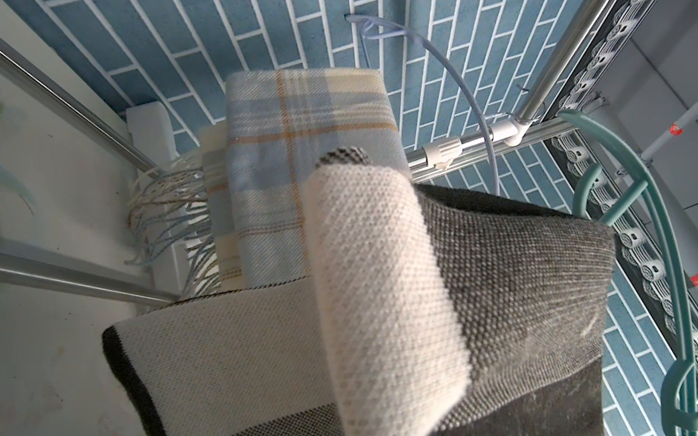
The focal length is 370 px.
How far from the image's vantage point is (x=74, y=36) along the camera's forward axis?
0.429m

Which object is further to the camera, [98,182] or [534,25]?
[534,25]

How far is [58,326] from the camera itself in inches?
12.08

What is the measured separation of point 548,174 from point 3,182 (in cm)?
98.1

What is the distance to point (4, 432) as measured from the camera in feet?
0.802

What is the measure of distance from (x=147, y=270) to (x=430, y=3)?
50.8 centimetres

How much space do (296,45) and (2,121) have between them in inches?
13.00

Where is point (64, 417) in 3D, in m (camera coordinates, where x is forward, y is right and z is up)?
(0.288, -0.205, -0.135)

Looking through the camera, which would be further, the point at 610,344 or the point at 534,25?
the point at 610,344

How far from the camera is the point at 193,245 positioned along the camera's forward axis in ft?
1.566

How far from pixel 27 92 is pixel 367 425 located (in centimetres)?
42.1

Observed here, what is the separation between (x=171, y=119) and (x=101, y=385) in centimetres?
37.0

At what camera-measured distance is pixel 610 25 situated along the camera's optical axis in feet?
2.217

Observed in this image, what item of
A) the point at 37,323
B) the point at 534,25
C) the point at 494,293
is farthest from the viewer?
the point at 534,25

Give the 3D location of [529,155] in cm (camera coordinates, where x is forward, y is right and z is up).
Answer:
(92.2, 47.8, 15.2)

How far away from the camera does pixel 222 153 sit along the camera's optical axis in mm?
438

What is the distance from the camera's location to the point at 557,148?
919 millimetres

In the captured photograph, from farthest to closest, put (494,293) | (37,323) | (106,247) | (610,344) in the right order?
(610,344) > (106,247) > (37,323) > (494,293)

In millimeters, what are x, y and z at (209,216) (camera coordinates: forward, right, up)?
(457, -165, 1)

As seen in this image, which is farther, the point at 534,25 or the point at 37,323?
the point at 534,25

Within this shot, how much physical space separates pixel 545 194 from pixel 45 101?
36.70 inches

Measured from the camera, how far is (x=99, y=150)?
43.2 cm

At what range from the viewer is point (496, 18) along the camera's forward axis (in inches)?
23.28
